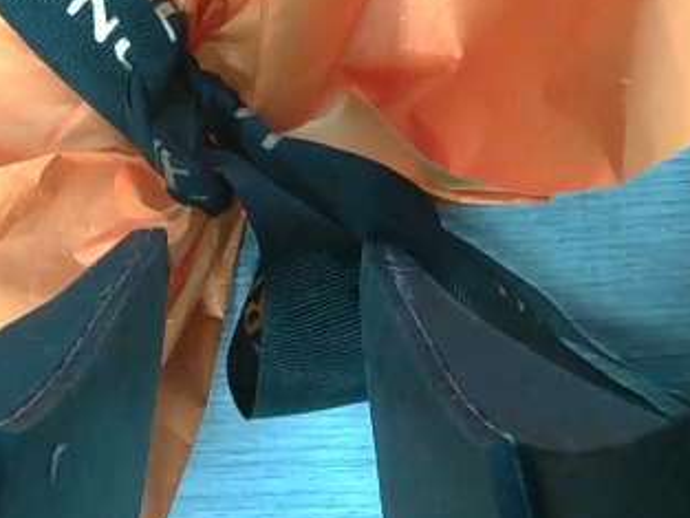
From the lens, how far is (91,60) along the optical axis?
14.3cm

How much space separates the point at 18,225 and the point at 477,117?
0.081m

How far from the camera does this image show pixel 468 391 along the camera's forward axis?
0.086m

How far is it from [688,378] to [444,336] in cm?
12.3

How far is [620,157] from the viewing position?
0.123m

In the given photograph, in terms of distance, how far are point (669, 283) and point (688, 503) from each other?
0.541ft

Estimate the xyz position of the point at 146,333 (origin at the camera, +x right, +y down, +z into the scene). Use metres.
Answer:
(-0.030, 0.011, 0.130)

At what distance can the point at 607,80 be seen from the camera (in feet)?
0.412

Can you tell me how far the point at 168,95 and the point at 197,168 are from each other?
0.046 feet

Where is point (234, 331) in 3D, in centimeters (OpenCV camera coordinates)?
(-2.4, 1.5, 19.0)

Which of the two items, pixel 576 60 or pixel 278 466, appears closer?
pixel 576 60

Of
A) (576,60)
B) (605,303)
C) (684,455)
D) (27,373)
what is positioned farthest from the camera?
(605,303)

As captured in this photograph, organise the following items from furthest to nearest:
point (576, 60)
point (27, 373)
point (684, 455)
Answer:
1. point (576, 60)
2. point (27, 373)
3. point (684, 455)

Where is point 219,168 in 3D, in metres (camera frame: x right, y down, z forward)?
(-0.021, -0.015, 0.142)

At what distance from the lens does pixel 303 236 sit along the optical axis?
0.484ft

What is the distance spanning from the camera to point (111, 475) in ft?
0.347

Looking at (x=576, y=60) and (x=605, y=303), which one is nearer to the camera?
(x=576, y=60)

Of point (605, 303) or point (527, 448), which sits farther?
point (605, 303)

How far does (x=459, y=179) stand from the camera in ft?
0.485

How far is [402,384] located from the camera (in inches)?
4.16

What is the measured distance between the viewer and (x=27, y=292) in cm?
14.3

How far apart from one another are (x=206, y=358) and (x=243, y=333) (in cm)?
1.2

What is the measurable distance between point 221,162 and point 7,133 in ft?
0.136
